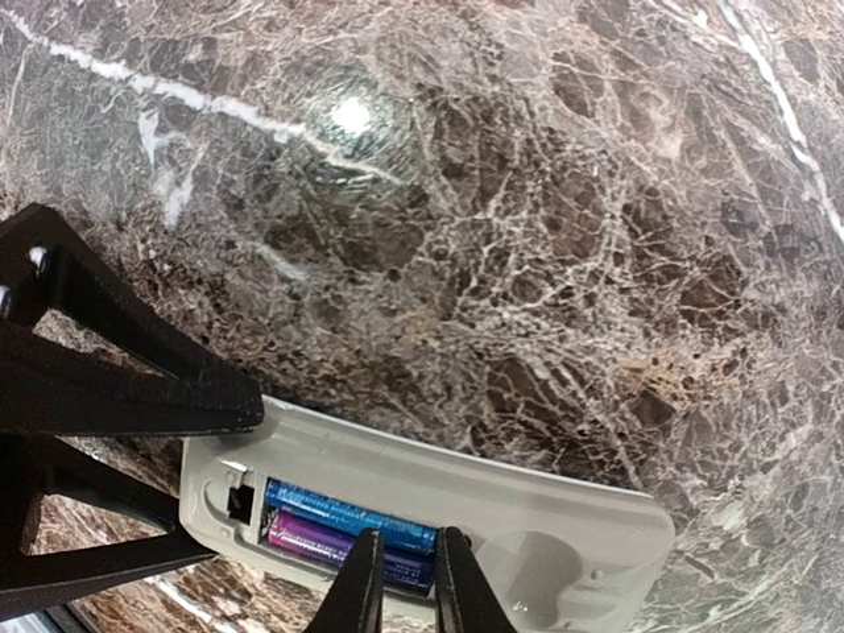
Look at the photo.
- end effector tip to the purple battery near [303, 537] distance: 28 millimetres.
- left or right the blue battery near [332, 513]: Left.
